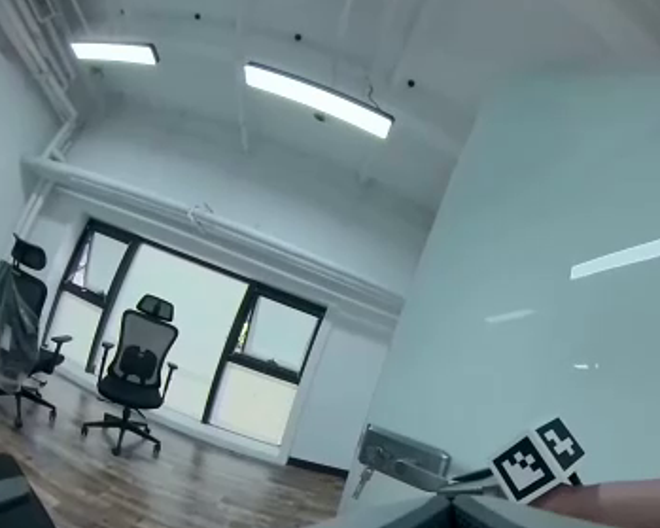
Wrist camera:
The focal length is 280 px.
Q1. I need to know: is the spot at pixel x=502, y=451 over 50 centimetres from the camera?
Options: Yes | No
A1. No

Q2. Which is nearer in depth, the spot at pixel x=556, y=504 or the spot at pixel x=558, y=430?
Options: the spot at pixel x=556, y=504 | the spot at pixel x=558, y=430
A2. the spot at pixel x=556, y=504

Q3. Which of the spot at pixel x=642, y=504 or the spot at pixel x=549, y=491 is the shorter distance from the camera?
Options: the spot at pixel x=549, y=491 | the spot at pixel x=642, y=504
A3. the spot at pixel x=642, y=504

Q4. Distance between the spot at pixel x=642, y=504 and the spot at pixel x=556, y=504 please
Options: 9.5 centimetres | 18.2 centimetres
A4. 9.5 centimetres

